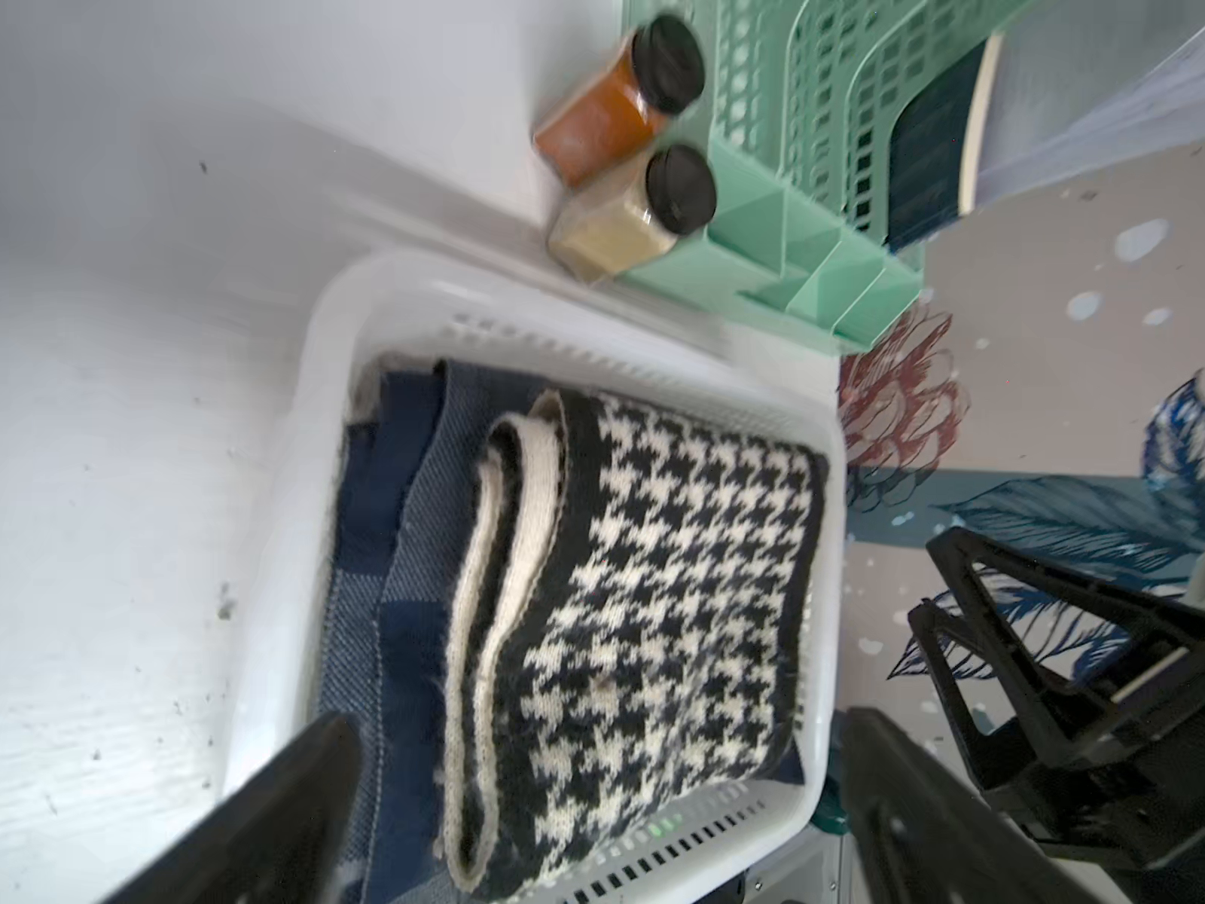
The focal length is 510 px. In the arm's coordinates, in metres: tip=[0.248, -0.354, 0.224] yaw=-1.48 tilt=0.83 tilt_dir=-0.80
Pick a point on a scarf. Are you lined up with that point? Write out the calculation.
Scarf: pixel (657, 594)
Spot straight below the gripper: (381, 585)
Error right in the image: about 0.116 m
Error up in the image: about -0.017 m
Image right, in the arm's axes = (cos(yaw), sin(yaw)) = (cos(-1.48), sin(-1.48)) = (0.091, -0.996)
Image up, in the arm's axes = (-sin(yaw), cos(yaw)) = (0.996, 0.091)
Move = error right * image right + error up * image up = 0.116 * (0.091, -0.996) + (-0.017) * (0.996, 0.091) = (-0.006, -0.117) m
New position = tip + move = (0.248, -0.354) + (-0.006, -0.117) = (0.242, -0.471) m
Distance to move = sqrt((-0.006)^2 + (-0.117)^2) = 0.117 m
Lined up (within 0.02 m)? 0.117 >= 0.02, so no
